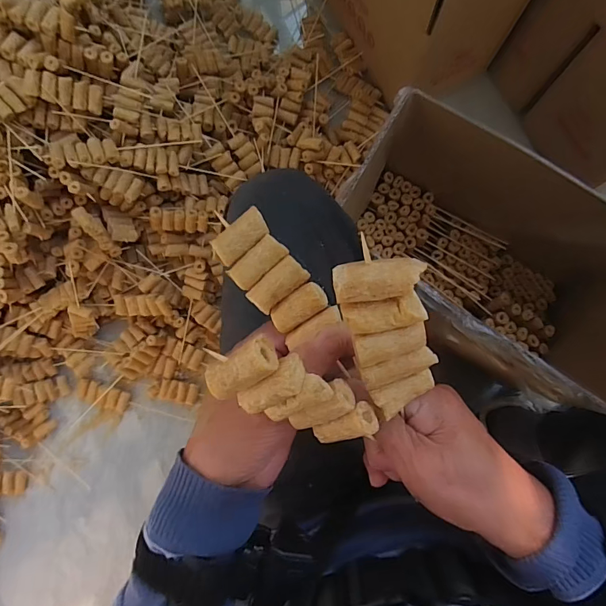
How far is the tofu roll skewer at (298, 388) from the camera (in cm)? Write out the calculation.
Opposite edges: (212, 354), (378, 429)
Real span ≈ 9.5 cm
Span in pixels = √((378 - 212)² + (429 - 354)²) = 182 px
Focal length ≈ 410 px
Distance = focal length × real span / span in pixels = 410 × 9.5 / 182 = 21.4 cm
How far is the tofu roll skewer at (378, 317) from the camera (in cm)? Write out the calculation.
Opposite edges: (363, 235), (385, 420)
Real span ≈ 9.3 cm
Span in pixels = √((385 - 363)² + (420 - 235)²) = 186 px
Distance = focal length × real span / span in pixels = 410 × 9.3 / 186 = 20.5 cm
